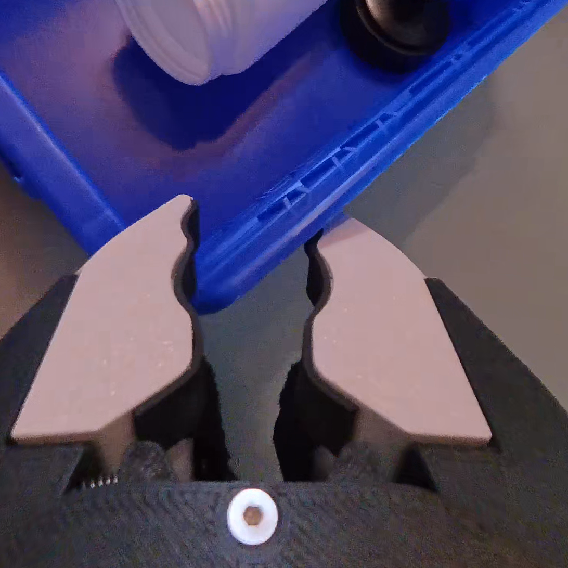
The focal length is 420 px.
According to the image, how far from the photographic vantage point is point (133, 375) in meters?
0.072

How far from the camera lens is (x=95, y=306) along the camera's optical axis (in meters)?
0.083

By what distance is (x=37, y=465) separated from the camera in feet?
0.197

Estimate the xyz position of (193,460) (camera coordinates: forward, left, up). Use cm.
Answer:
(18.5, 3.9, -7.2)

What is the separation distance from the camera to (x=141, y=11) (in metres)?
0.154

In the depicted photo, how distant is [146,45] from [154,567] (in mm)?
186

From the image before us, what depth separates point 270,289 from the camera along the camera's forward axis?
205 mm

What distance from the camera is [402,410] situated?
7.2cm

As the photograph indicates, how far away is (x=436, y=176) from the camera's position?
0.247 m

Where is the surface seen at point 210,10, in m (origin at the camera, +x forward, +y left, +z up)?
(0.140, 0.027, 0.101)

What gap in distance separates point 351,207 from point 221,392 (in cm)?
11.4

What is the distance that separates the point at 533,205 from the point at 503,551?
0.868ft

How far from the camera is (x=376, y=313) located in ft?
0.288

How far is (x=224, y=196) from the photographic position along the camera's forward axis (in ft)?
0.643

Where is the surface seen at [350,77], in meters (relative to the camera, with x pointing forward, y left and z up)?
(0.228, -0.037, 0.118)

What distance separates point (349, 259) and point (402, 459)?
0.045 m
